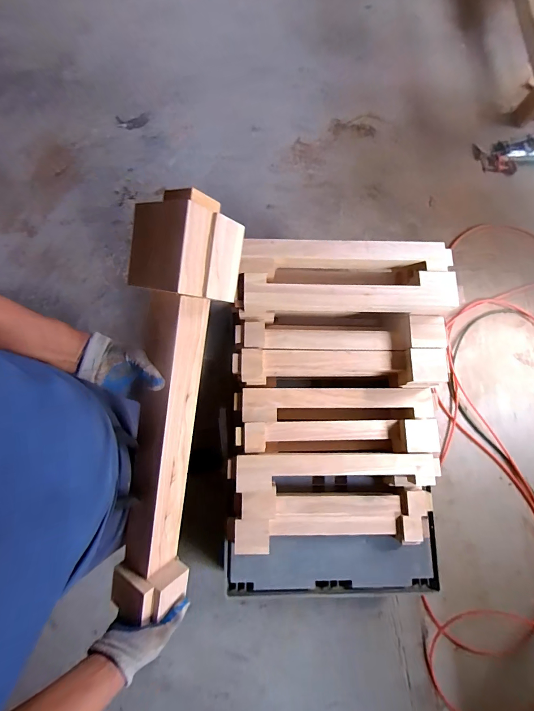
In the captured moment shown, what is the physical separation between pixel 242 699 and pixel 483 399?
148.3cm

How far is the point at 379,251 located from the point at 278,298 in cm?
35.2

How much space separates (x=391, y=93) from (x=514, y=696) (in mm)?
2739

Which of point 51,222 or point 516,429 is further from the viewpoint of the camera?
point 51,222

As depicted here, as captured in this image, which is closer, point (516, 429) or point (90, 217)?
point (516, 429)

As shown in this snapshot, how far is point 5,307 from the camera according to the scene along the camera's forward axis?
42.7 cm

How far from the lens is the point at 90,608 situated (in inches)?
44.68

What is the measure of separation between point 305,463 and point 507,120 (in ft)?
7.056

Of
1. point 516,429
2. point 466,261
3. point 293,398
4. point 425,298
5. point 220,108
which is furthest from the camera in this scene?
point 220,108

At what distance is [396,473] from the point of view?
1037mm

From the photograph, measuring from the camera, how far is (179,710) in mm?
1113

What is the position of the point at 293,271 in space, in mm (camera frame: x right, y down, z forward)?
(93, -293, 1097)

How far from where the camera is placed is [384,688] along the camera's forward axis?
1.126 m

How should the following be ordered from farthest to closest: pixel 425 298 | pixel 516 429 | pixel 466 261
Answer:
1. pixel 466 261
2. pixel 516 429
3. pixel 425 298

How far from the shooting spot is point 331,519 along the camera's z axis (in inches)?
44.06

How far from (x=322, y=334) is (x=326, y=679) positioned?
48.48 inches

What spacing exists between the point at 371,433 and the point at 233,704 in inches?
41.84

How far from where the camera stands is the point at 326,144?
1710mm

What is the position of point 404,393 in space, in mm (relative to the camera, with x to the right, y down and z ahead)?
(476, 132, 1099)

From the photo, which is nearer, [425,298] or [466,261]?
[425,298]

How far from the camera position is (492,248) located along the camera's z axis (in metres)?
1.570

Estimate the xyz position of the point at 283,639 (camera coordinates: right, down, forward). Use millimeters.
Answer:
(59, 1043, 1163)

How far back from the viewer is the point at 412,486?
1115 mm
